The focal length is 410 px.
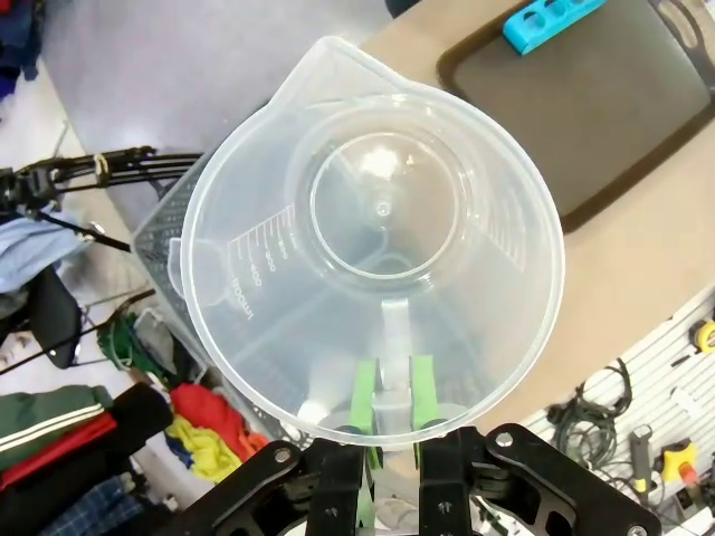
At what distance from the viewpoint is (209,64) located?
1.454 metres

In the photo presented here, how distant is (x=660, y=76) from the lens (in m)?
0.417

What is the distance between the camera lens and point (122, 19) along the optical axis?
148.3 cm

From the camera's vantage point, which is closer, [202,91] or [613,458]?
[613,458]

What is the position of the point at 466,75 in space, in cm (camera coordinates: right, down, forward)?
(14.3, -26.7, 48.7)

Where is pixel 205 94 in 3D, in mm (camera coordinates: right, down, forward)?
(-641, -746, 1485)

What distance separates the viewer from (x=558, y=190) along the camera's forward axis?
498 mm

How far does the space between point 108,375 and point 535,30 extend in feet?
7.423

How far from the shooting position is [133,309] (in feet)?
5.559

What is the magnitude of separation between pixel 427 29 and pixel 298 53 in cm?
107.8

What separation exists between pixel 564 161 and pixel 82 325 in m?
1.716

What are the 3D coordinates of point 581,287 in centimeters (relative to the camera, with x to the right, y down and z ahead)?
(31.7, 1.9, 52.2)

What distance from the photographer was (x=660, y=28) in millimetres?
396

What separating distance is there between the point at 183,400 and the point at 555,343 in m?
1.527

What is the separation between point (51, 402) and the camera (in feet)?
3.095

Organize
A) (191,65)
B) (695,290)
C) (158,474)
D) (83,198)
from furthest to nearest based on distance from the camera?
(158,474), (83,198), (191,65), (695,290)

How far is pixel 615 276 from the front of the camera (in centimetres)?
50.8

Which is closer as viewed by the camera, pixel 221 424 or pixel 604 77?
pixel 604 77

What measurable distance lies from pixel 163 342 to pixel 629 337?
5.514 feet

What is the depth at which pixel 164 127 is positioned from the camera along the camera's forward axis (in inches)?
61.10

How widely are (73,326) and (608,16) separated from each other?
187.8 cm

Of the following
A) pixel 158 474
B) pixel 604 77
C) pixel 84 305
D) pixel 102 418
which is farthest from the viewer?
pixel 158 474

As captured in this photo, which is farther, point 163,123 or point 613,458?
point 163,123
